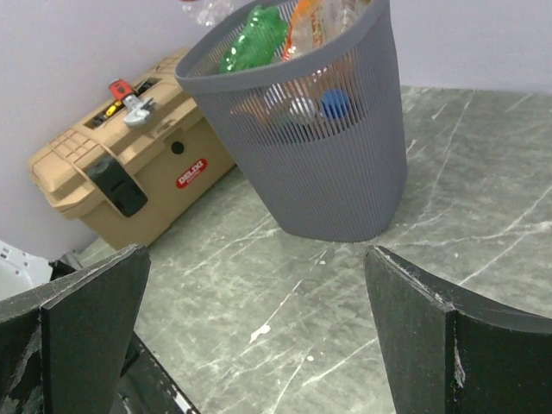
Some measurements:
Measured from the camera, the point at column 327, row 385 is 42.6cm away.
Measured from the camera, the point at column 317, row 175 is 46.3cm away.
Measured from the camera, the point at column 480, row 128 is 62.1cm away.
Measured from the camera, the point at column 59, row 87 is 73.2cm away.
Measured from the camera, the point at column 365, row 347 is 44.2cm away.
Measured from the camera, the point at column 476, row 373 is 7.0cm away.
